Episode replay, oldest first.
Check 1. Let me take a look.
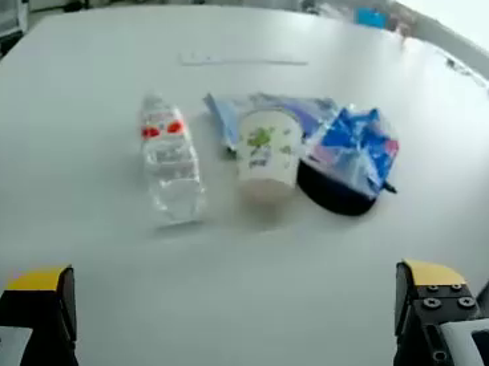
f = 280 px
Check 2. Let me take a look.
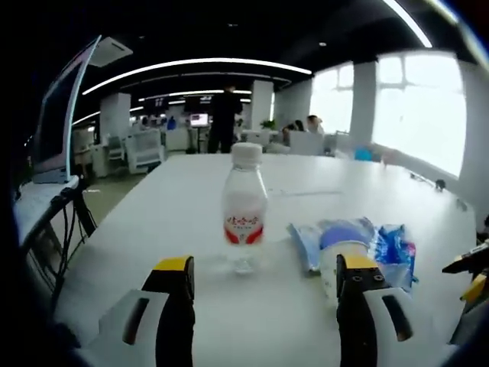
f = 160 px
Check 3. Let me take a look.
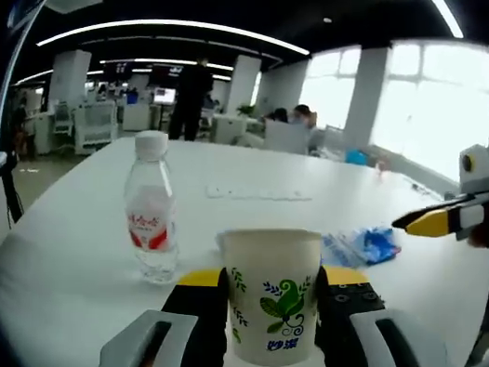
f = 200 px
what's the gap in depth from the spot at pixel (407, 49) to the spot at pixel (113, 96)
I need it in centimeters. 105.9
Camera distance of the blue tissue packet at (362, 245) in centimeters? 30.8
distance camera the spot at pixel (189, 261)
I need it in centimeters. 26.0
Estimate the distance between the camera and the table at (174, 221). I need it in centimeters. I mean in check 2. 31.3
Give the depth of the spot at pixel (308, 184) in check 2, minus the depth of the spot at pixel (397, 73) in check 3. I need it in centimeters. -122.9
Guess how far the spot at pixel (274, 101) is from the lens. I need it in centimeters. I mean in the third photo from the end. 41.8
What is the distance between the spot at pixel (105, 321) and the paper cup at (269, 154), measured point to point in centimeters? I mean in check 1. 20.1
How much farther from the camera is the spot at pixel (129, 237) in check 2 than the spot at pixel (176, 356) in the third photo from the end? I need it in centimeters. 6.4
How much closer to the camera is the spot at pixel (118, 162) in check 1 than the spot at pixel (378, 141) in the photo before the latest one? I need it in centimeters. 185.2
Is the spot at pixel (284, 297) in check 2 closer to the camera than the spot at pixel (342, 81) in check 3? Yep
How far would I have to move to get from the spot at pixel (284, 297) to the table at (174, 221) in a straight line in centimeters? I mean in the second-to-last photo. 26.5
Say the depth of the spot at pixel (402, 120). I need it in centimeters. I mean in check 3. 186.5
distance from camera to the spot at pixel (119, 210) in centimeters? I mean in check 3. 33.3
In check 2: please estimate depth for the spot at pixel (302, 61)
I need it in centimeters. 321.9
